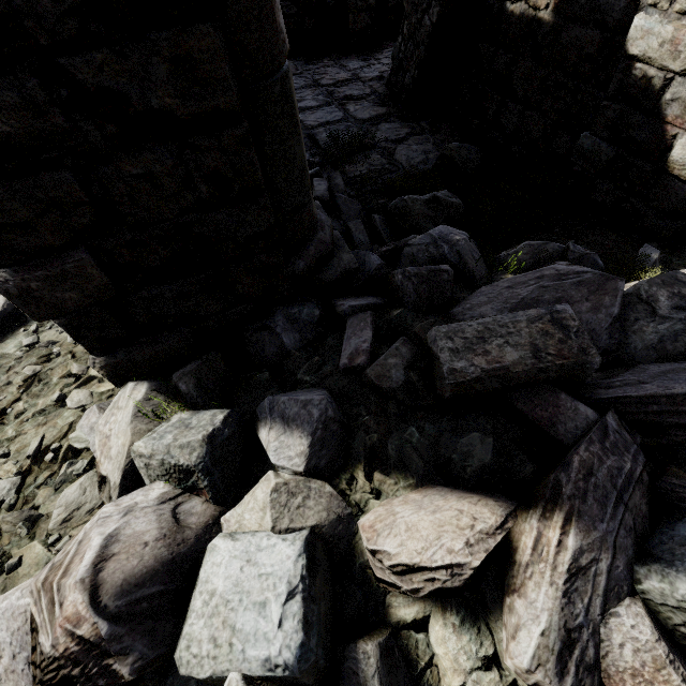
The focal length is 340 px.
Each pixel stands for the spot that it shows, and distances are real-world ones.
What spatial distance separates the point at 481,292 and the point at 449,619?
1615 mm

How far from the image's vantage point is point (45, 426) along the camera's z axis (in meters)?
2.36

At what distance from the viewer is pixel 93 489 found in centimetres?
195

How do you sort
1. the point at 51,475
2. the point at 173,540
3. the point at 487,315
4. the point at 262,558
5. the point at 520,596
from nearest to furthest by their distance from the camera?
1. the point at 520,596
2. the point at 262,558
3. the point at 173,540
4. the point at 487,315
5. the point at 51,475

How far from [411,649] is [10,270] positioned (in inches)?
89.4

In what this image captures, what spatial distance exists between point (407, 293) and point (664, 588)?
159 cm

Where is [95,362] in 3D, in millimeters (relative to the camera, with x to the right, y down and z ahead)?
(-1518, 122, 2107)

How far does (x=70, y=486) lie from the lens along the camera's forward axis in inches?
77.0

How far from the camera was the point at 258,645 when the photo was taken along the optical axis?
39.7 inches

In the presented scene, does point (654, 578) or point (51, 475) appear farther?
point (51, 475)

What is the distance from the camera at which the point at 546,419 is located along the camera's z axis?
142cm

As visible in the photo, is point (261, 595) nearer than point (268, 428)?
Yes

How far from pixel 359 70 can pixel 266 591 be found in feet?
34.5

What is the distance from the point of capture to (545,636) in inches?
40.3

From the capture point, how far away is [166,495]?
4.96 feet

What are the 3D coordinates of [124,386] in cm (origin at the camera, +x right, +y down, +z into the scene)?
(-138, 27, 217)

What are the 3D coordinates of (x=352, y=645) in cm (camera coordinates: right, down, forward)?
(3, 99, 112)

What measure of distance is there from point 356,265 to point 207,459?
166 centimetres

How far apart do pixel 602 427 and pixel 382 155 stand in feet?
19.1

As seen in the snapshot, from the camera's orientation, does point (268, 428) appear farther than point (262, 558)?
Yes

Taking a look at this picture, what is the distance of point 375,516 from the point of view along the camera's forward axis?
4.26 feet

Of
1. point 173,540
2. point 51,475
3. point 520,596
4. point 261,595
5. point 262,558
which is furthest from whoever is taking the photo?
point 51,475

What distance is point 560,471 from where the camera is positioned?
106 centimetres
